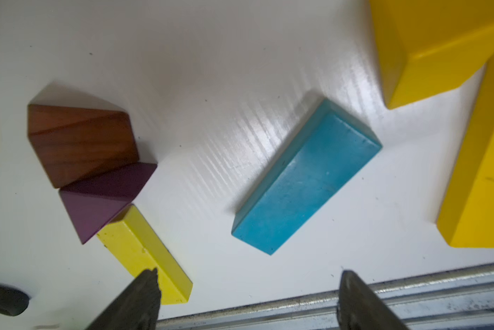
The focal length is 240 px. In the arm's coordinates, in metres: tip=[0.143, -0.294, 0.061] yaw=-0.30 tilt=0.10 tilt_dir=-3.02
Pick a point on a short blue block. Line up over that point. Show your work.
Short blue block: pixel (334, 144)
Spot straight below the gripper: (255, 211)
Gap right in the picture ~ 0.034 m
Gap up in the picture ~ 0.041 m
Picture right, in the arm's axes = (cos(yaw), sin(yaw)) = (cos(-0.30), sin(-0.30)) = (0.955, -0.296)
Picture up, in the arm's axes = (-sin(yaw), cos(yaw)) = (0.296, 0.955)
Move = gap right * picture right + gap up * picture up = 0.034 * (0.955, -0.296) + 0.041 * (0.296, 0.955) = (0.045, 0.029) m
Target = tip + move = (0.143, -0.294) + (0.045, 0.029) = (0.188, -0.265) m
Distance to move = sqrt(0.045**2 + 0.029**2) = 0.054 m
Lined up already (within 0.02 m)? 0.054 >= 0.02, so no
